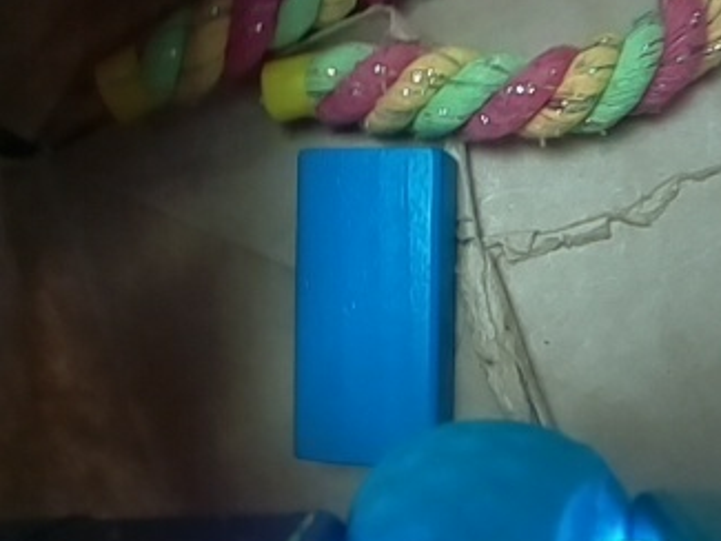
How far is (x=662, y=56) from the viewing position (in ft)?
0.44

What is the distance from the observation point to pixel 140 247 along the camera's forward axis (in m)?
0.17

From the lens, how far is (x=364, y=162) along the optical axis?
14.4cm

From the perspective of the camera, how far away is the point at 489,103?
14.0 centimetres

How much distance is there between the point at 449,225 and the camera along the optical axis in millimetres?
146

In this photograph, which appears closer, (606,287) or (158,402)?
(606,287)

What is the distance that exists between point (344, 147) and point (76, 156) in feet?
0.21

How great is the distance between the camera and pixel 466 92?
0.462ft

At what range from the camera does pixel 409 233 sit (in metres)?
0.14

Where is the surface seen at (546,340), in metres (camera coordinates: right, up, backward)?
(0.038, -0.014, -0.149)

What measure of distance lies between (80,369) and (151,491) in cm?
3.2

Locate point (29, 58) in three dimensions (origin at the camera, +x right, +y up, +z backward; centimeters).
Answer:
(-6.3, 4.0, -14.5)

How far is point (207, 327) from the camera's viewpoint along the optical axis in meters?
0.17

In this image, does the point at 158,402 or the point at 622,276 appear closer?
the point at 622,276

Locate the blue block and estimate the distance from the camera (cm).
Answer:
(378, 302), 14.2 cm

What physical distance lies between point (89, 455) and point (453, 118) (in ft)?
0.35

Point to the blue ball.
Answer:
[482,522]

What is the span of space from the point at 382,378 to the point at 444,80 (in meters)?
0.06
